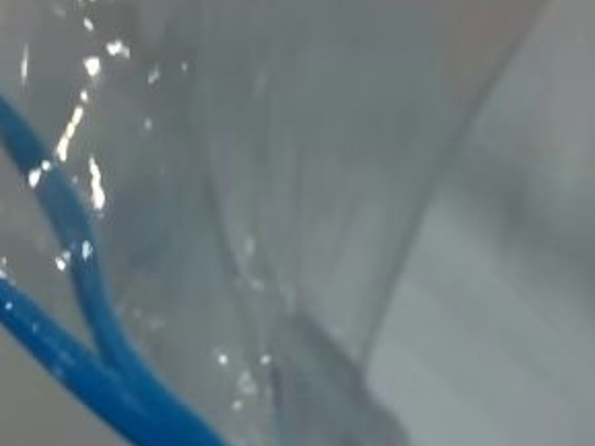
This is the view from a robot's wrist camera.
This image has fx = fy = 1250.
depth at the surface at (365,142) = 23.3 centimetres
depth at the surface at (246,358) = 27.0 centimetres
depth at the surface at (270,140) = 26.4 centimetres
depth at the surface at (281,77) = 26.0 centimetres
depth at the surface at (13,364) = 42.4 centimetres
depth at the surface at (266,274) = 26.3 centimetres
